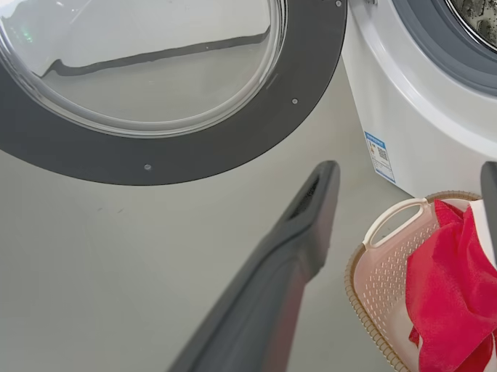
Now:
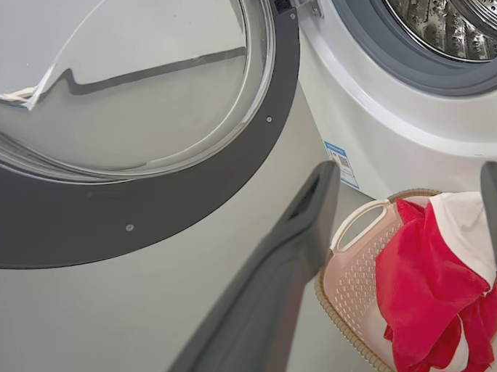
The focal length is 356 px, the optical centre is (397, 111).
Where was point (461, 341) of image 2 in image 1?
[492, 358]
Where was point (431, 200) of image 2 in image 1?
[471, 205]
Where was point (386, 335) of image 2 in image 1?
[411, 337]
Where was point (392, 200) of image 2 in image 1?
[429, 200]
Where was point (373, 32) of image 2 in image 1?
[427, 24]
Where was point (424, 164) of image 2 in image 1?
[467, 166]
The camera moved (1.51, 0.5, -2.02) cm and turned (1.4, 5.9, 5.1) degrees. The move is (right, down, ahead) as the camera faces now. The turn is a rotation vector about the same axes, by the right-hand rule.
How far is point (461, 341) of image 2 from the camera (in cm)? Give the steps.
Match in image 1: (492, 358)
Lens distortion: too large to triangulate
Estimated depth ≈ 39.4 cm
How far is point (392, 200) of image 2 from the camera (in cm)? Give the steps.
Match in image 1: (429, 200)
Lens distortion: small
Corrected for the turn = (429, 200) rotated by (-1.4, -5.9, -5.1) degrees = (401, 207)
Disparity in x = 401 − 392 = 9 px, too small to triangulate
Estimated depth ≈ 55.9 cm
